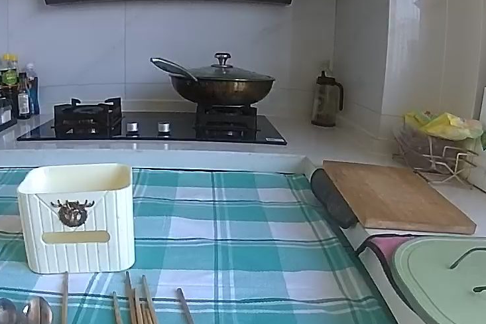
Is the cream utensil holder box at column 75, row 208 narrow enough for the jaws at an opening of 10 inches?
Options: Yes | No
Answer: Yes
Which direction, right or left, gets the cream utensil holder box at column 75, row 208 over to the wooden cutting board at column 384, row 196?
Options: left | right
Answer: right
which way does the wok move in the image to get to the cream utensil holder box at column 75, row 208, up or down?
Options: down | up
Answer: down
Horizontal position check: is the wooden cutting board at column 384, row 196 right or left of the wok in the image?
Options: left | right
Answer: right
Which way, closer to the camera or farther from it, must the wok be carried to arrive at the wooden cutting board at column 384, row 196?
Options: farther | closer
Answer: closer
